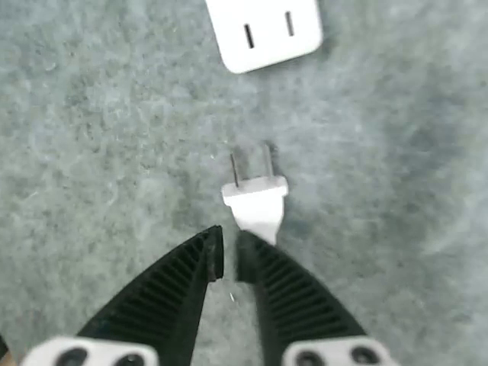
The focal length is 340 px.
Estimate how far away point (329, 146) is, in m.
0.133
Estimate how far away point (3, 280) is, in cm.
14.4
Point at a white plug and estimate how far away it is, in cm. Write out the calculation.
Pixel: (255, 197)
Endpoints: (227, 183), (284, 198)
Size in the image = sqrt((284 - 227)^2 + (198 - 183)^2) = 59 px
True size ≈ 2.3 cm
Distance = focal length * true size / size in the image = 340 * 2.3 / 59 = 13.3 cm
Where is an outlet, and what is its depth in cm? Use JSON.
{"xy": [263, 31], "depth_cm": 9.9}
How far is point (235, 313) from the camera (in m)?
0.160
